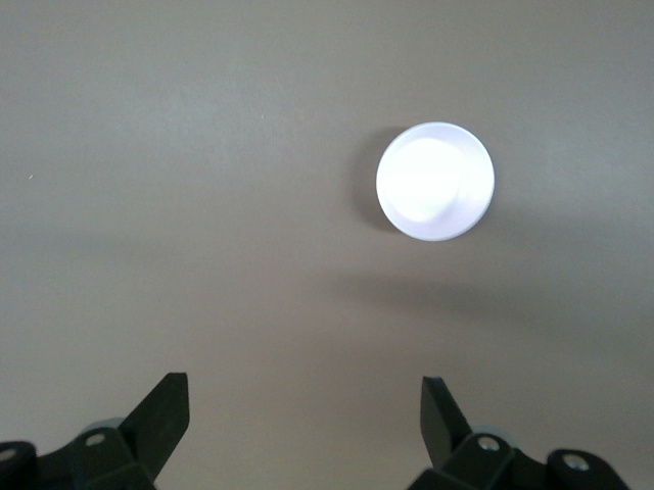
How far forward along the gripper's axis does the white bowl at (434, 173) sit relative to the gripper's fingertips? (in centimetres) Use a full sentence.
The remaining forward travel before the fingers are even with the white bowl at (434, 173) is 28 centimetres.

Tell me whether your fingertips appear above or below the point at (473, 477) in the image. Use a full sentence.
The fingertips appear above the point at (473, 477) in the image.

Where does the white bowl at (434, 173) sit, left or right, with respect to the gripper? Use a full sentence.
To bring the tool in line with the white bowl at (434, 173), nudge it right.

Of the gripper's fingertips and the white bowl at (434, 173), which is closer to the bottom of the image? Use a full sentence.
The gripper's fingertips are nearer the bottom of the image than the white bowl at (434, 173).

